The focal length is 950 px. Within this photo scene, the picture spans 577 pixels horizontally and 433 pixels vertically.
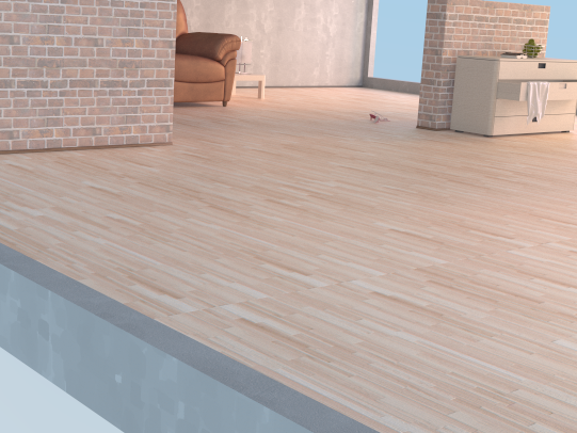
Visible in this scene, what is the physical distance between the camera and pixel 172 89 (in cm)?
589

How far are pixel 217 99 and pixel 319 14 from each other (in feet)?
11.2

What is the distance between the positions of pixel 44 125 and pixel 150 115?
0.72m

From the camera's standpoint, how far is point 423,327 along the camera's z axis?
268 cm

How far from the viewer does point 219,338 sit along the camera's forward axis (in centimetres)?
248

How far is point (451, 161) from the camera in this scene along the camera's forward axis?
5981 millimetres

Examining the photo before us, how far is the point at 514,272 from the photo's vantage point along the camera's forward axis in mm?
3352

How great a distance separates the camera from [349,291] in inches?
118

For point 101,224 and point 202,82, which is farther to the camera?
point 202,82

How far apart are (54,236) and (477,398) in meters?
1.84

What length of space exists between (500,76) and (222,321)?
5.22m

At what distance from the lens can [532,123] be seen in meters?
7.72

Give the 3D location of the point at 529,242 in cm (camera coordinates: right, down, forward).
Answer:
(97, 10, 383)

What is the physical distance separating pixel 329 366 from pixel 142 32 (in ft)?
12.4

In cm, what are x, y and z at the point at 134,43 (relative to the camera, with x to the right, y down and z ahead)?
(-92, -104, 565)

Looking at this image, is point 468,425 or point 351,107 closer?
point 468,425

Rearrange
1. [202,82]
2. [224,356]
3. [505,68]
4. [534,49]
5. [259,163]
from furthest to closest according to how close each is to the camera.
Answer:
1. [202,82]
2. [534,49]
3. [505,68]
4. [259,163]
5. [224,356]

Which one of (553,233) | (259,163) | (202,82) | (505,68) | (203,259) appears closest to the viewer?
(203,259)

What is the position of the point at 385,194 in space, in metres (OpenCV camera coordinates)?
(0.48, -0.11, 4.70)

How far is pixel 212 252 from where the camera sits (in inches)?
133

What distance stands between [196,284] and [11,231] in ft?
3.00

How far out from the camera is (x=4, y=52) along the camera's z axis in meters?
5.12

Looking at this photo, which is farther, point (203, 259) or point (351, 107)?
point (351, 107)
